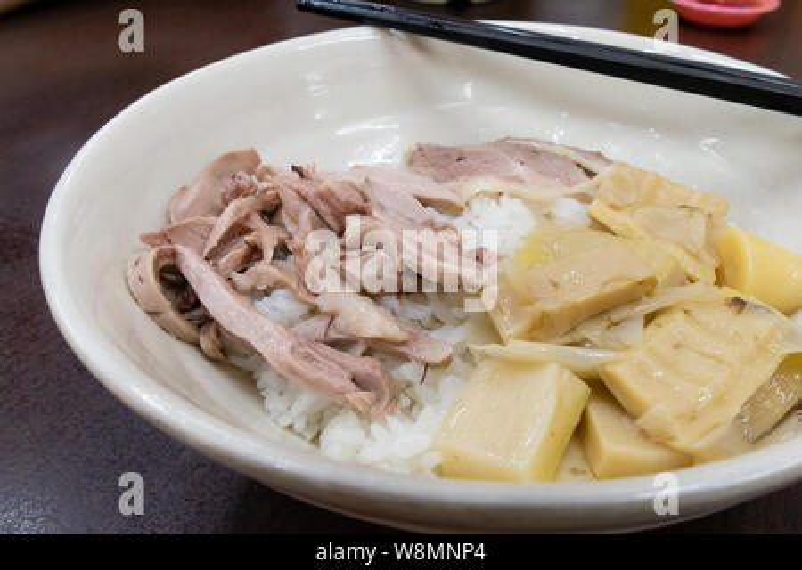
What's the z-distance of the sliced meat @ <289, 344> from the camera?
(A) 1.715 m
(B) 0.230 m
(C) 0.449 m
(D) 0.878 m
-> B
